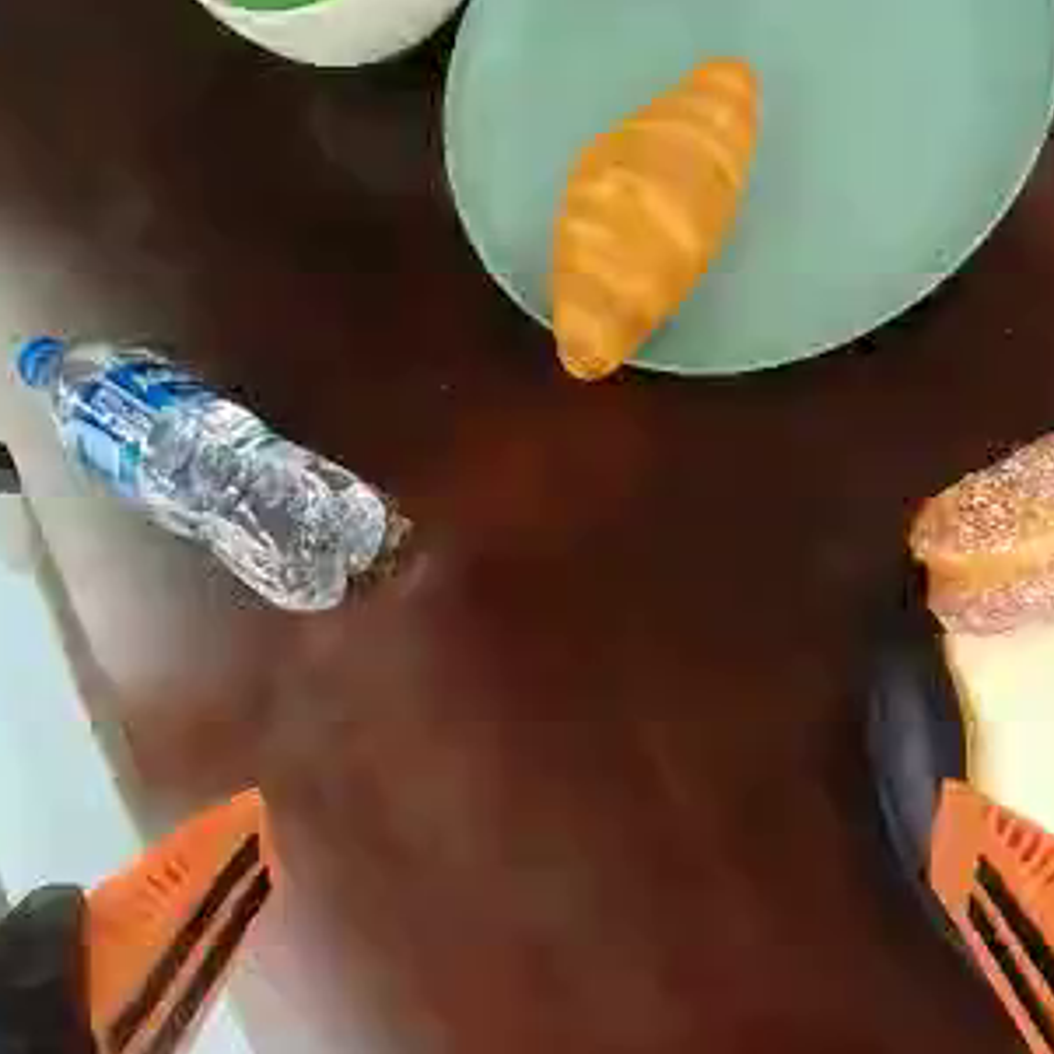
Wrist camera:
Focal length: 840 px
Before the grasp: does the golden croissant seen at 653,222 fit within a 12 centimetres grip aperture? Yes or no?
yes

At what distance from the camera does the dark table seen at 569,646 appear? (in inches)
14.2

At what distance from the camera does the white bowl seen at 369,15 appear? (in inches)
14.0

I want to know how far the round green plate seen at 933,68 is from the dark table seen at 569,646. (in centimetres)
28.0

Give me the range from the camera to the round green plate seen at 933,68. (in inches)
13.3

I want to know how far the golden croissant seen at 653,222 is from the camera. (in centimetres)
31.5

